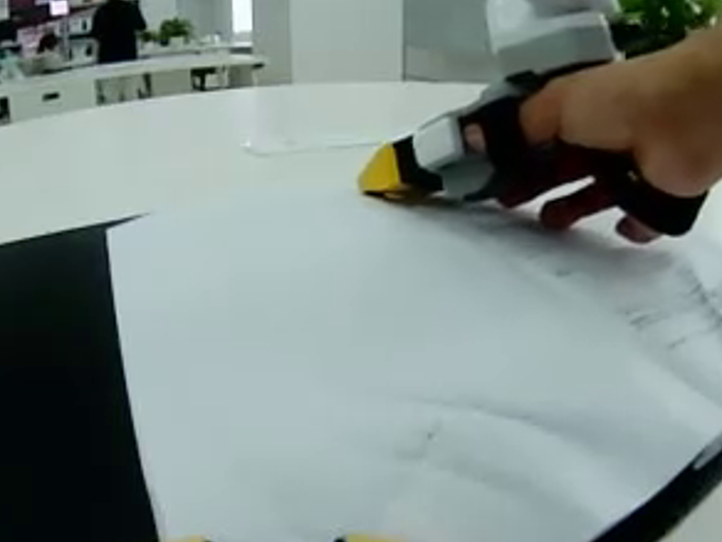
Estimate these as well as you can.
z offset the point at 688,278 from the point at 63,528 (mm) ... 139
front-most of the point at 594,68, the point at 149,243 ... point at 594,68
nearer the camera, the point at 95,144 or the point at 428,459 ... point at 428,459
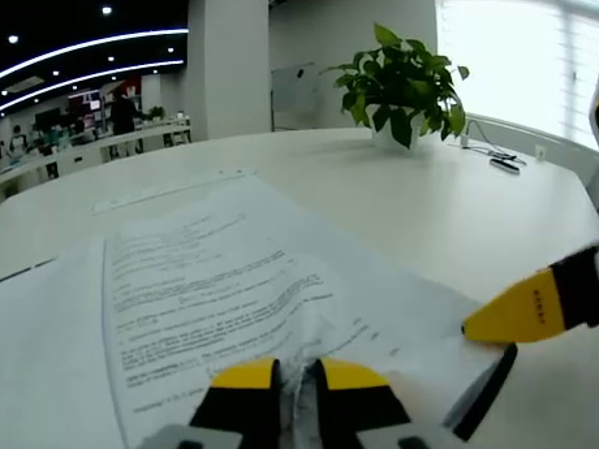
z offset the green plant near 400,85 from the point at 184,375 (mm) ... 478
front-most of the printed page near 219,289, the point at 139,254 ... printed page near 219,289
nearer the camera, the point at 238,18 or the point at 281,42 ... point at 238,18
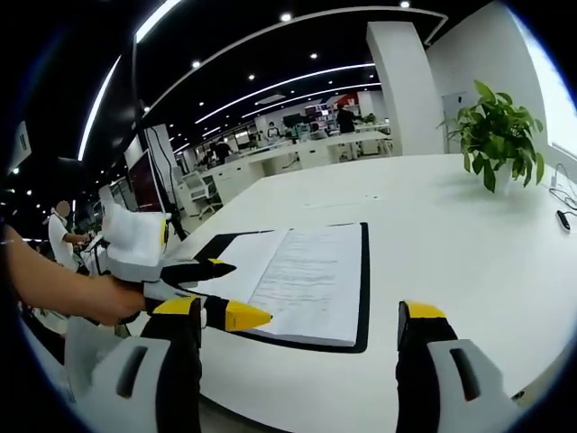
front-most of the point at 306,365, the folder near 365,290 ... point at 306,365
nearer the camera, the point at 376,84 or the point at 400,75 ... point at 400,75
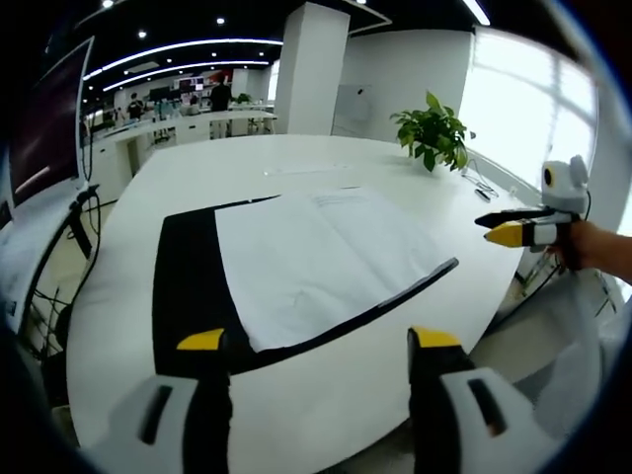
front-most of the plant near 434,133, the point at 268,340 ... point at 268,340
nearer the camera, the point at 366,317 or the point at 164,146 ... point at 366,317
